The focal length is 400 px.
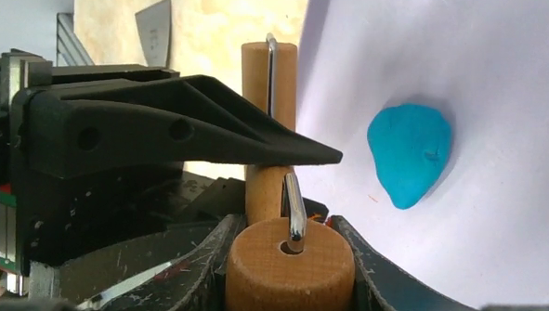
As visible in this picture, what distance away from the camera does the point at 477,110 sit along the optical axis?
219mm

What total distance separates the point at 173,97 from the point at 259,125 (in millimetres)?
40

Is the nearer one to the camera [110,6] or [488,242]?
[488,242]

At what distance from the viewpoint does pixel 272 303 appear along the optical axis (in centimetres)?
7.9

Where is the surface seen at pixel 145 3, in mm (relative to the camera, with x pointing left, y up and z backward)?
(149, 177, -481)

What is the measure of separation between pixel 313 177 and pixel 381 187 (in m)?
0.065

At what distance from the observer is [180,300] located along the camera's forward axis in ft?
0.240

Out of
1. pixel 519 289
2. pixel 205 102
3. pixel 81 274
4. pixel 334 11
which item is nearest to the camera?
pixel 81 274

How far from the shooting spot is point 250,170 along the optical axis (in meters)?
0.176

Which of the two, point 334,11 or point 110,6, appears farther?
point 110,6

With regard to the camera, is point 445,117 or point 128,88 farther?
point 445,117

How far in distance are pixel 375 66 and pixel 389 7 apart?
0.121 ft

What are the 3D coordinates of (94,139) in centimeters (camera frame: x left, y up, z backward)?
(5.4, 0.5, -12.3)

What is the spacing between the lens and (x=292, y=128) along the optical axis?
19.6 cm

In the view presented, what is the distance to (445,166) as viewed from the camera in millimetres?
239

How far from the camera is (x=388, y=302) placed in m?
0.070

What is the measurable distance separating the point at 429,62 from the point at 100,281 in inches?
8.02

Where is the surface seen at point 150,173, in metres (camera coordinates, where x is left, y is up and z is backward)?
(0.054, -0.008, -0.181)

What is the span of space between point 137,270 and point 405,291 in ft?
0.365

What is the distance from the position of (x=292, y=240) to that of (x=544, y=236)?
183 mm

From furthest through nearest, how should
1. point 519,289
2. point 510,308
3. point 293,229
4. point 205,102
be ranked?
point 519,289 → point 205,102 → point 293,229 → point 510,308

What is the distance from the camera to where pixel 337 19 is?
0.913 feet

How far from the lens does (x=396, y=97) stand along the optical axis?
25.6cm
